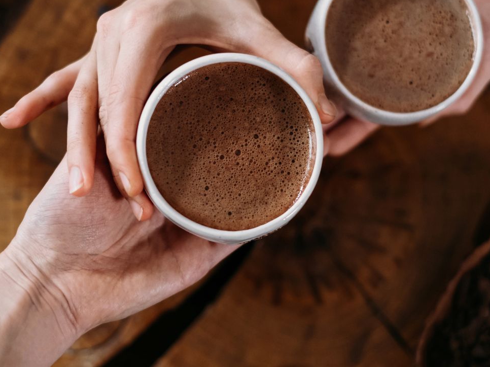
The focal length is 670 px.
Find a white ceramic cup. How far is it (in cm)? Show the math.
Position in the image: (185, 220)
Edge pixels: (200, 57), (247, 241)
Size in pixels = sqrt((247 - 200)**2 + (241 - 57)**2) = 190 px
Actual size ~ 8.3 cm
Distance from the camera = focal length * actual size / size in pixels = 670 * 8.3 / 190 = 29.3 cm
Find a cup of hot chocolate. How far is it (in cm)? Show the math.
Position in the image: (229, 148)
Edge pixels: (212, 54), (247, 240)
Size in pixels = sqrt((247 - 212)**2 + (240 - 54)**2) = 189 px
Actual size ~ 8.7 cm
Distance from the camera = focal length * actual size / size in pixels = 670 * 8.7 / 189 = 30.8 cm
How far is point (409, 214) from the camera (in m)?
0.447
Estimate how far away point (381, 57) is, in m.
0.362
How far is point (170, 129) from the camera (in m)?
0.305
